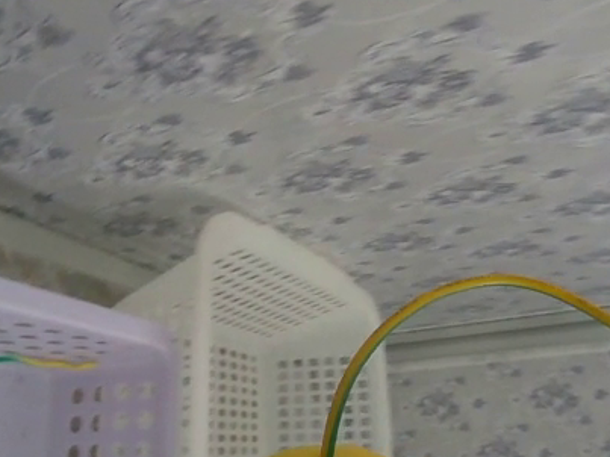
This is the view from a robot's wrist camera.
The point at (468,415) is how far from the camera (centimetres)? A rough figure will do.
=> About 67 cm from the camera.
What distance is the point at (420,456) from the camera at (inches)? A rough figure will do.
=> Maybe 27 in.
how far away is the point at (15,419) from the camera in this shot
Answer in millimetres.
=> 298 mm from the camera.
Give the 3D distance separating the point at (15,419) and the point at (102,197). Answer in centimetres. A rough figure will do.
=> Best guess: 12 cm.
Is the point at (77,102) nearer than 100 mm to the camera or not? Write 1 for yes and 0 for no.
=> 0
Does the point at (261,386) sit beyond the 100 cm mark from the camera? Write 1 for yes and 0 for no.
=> 0
